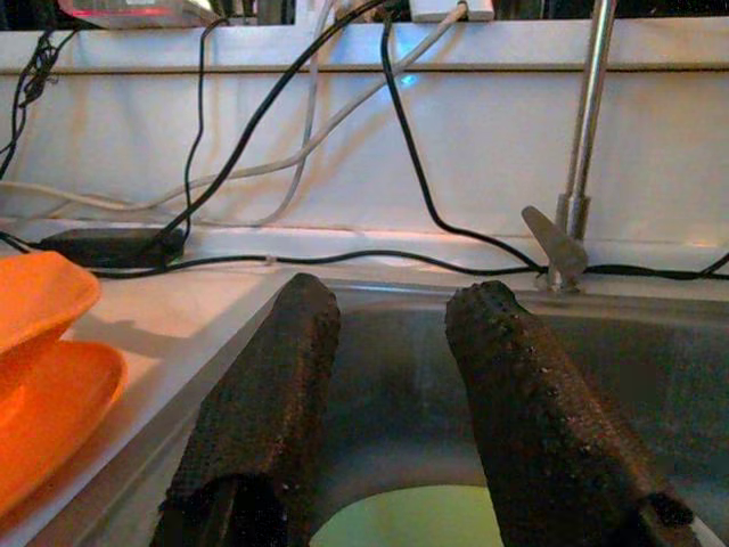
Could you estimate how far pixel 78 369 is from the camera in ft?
0.866

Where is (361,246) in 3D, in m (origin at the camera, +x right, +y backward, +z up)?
(-0.002, -0.500, 0.022)

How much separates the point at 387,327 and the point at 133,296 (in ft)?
0.772

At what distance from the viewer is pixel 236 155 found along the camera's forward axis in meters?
0.420

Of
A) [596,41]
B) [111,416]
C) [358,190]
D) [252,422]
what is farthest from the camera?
[358,190]

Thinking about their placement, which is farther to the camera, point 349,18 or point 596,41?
point 349,18

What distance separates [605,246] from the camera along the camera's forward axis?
471 mm

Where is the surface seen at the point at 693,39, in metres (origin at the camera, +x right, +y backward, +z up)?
(0.282, -0.386, 0.194)

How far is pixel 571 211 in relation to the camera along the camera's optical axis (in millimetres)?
410

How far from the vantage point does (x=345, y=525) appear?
1.106ft

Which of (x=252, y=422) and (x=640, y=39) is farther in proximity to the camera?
(x=640, y=39)

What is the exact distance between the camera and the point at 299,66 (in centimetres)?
40.4

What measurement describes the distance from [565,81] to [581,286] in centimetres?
19.6

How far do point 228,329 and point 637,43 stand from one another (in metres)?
0.423

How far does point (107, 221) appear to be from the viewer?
1.753 feet

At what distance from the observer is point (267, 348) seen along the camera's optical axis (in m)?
0.071

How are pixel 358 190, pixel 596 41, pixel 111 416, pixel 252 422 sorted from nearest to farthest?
pixel 252 422 → pixel 111 416 → pixel 596 41 → pixel 358 190

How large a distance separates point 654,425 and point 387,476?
24.4 cm

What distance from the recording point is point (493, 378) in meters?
0.077

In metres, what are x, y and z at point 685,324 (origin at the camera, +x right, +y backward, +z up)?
(0.274, -0.383, -0.049)

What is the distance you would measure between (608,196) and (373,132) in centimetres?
24.9

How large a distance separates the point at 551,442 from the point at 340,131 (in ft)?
1.442
